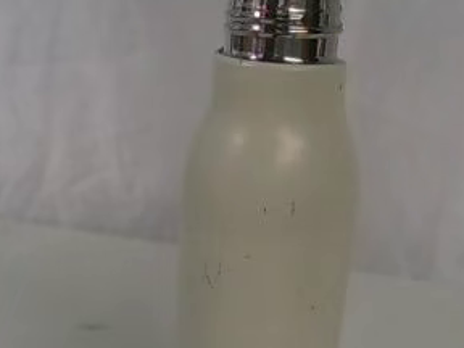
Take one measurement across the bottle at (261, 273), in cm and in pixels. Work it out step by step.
Physical size ≈ 6.2 cm
Opposite edges: (179, 267), (346, 280)
Size in pixels = √((346 − 179)² + (280 − 267)²) = 168 px
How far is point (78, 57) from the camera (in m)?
0.60
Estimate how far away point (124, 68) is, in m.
0.60
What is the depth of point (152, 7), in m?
0.57
